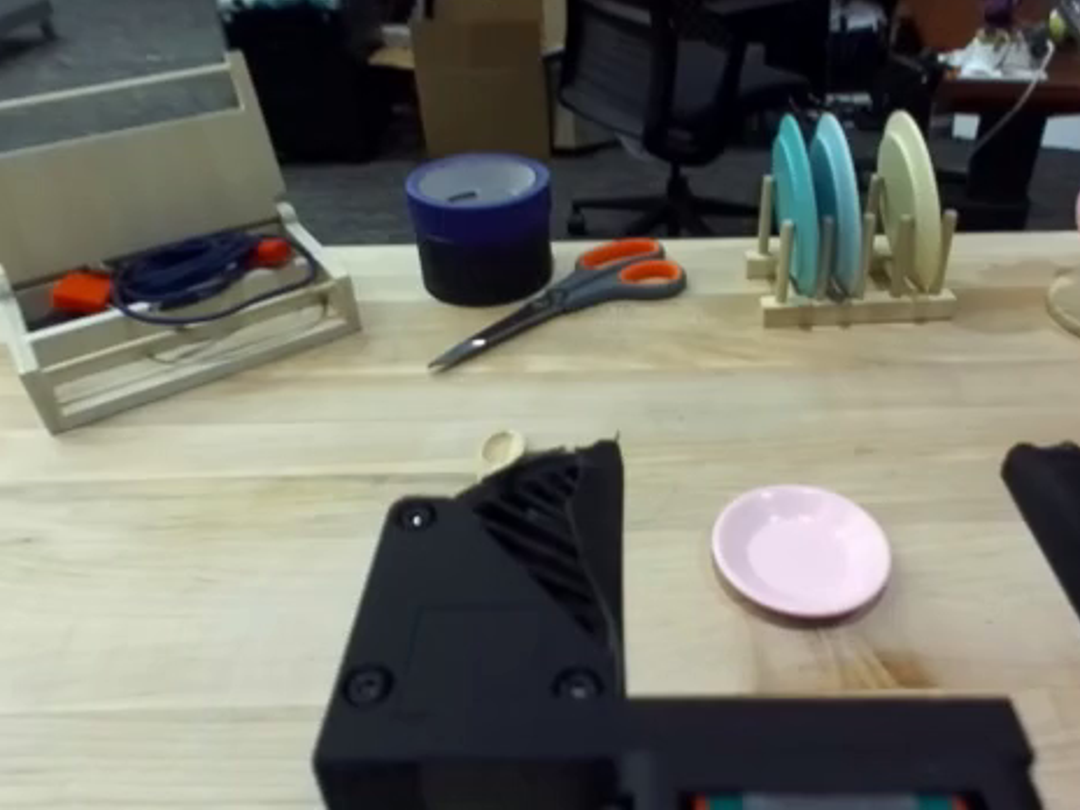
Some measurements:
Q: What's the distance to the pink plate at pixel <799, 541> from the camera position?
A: Approx. 39.6 centimeters.
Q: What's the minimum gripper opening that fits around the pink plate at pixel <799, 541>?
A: Approx. 7.8 centimeters.
